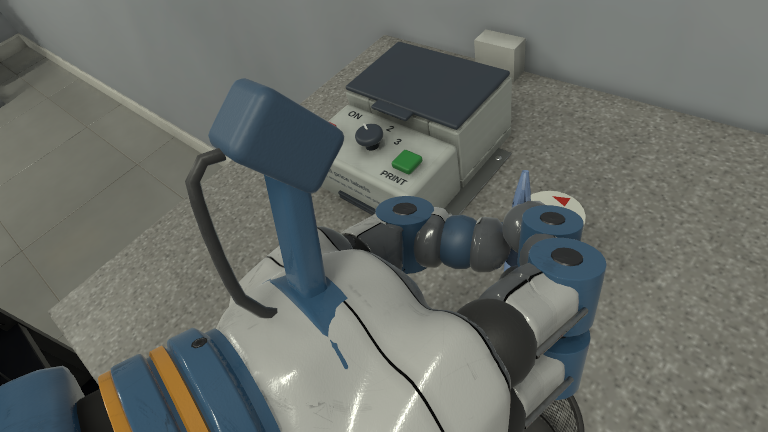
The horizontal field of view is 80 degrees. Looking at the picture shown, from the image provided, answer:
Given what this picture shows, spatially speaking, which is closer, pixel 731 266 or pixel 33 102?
pixel 731 266

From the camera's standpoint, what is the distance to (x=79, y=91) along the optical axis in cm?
284.0

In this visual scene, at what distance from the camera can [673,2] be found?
458 mm

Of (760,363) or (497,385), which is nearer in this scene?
(497,385)

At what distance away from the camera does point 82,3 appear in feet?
5.915

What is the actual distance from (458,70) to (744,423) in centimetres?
39.9

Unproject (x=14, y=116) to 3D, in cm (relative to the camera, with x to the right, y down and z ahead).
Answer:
(-226.6, -61.0, 280.4)

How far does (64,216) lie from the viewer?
82.51 inches

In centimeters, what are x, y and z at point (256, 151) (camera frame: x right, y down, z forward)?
(-2.8, -1.4, 9.9)

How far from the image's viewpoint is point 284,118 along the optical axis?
0.328 feet

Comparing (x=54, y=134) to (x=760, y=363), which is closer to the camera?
(x=760, y=363)

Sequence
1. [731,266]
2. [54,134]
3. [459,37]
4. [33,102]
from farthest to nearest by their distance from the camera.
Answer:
[33,102] > [54,134] > [459,37] > [731,266]

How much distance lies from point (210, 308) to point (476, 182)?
0.321 m

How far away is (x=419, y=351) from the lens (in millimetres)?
115

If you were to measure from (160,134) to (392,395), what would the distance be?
8.437 feet

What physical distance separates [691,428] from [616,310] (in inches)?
3.93

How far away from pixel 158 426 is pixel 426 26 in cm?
69.4

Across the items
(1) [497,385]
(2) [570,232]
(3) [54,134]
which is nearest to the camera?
(1) [497,385]

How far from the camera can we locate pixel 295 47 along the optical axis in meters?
0.988

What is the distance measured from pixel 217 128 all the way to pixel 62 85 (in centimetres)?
358.0

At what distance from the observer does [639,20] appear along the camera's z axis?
491mm

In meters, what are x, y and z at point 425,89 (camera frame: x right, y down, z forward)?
(0.045, -0.138, 0.498)

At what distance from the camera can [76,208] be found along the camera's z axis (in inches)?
83.28
